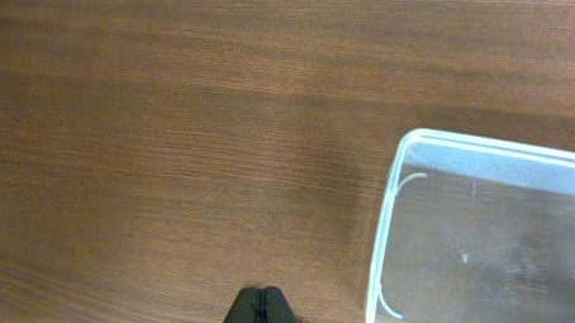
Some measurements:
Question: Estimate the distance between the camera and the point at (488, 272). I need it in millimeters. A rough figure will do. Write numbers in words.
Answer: four hundred fourteen millimetres

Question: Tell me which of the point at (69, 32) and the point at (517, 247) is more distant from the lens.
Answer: the point at (69, 32)

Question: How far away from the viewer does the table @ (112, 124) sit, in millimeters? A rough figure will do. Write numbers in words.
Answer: four hundred sixty-six millimetres

